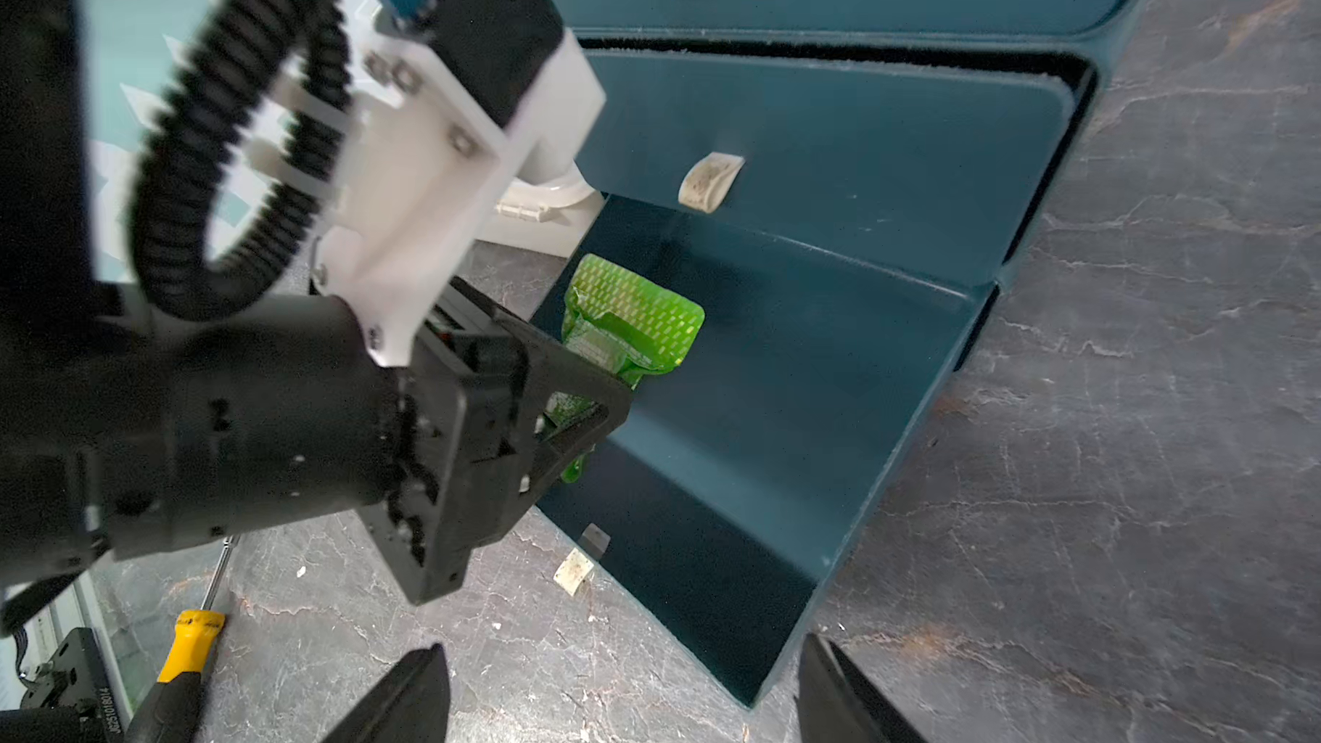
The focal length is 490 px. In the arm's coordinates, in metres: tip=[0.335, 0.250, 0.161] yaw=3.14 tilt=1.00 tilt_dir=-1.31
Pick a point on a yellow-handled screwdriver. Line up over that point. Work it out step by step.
Yellow-handled screwdriver: pixel (161, 706)
Going straight down, the gripper lands at: (741, 690)
Error right in the picture: about -0.368 m
Error up in the picture: about -0.012 m
Picture right, in the arm's axes = (cos(yaw), sin(yaw)) = (cos(3.14), sin(3.14)) = (-1.000, 0.002)
Picture up, in the arm's axes = (-sin(yaw), cos(yaw)) = (-0.002, -1.000)
Move = error right * picture right + error up * picture up = -0.368 * (-1.000, 0.002) + (-0.012) * (-0.002, -1.000) = (0.368, 0.011) m
Goal = tip + move = (0.335, 0.250) + (0.368, 0.011) = (0.703, 0.261) m
Length of the move = sqrt(0.368^2 + 0.011^2) = 0.368 m
Lined up to begin with (within 0.02 m)? 0.368 >= 0.02, so no
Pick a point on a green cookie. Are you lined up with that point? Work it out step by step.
Green cookie: pixel (632, 321)
Going straight down, the gripper lands at: (741, 690)
Error right in the picture: about -0.018 m
Error up in the picture: about 0.134 m
Picture right, in the arm's axes = (cos(yaw), sin(yaw)) = (cos(3.14), sin(3.14)) = (-1.000, 0.002)
Picture up, in the arm's axes = (-sin(yaw), cos(yaw)) = (-0.002, -1.000)
Move = error right * picture right + error up * picture up = -0.018 * (-1.000, 0.002) + 0.134 * (-0.002, -1.000) = (0.018, -0.134) m
Goal = tip + move = (0.335, 0.250) + (0.018, -0.134) = (0.353, 0.116) m
Length of the move = sqrt(0.018^2 + (-0.134)^2) = 0.135 m
Lined up (within 0.02 m)? 0.135 >= 0.02, so no
